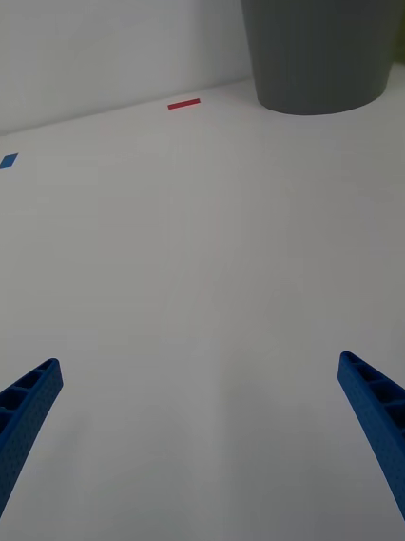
Operator: What's the camera depth reading for the gray bin seen at (x=318, y=30)? Round it.
Robot: 35 cm
Operator: Does the spot at (x=238, y=130) appear deeper in the image than the spot at (x=159, y=462)? Return a boolean.
Robot: true
Operator: As seen in the photo, which lies farther from the camera: the spot at (x=48, y=536) or the spot at (x=40, y=229)?
Robot: the spot at (x=40, y=229)
Operator: Compare the spot at (x=124, y=342) with the spot at (x=202, y=174): which one is closer to the camera?
Robot: the spot at (x=124, y=342)
Operator: How far off is the spot at (x=350, y=323) from whoever took this picture? Round it.
Robot: 21 cm
Operator: If you measured straight from the gray bin seen at (x=318, y=30) to the spot at (x=202, y=174) with a ruler, what would you get? Round it.
Robot: 18 cm
Operator: How far is it from the spot at (x=350, y=323) over to the spot at (x=48, y=536)? Round it.
Robot: 18 cm
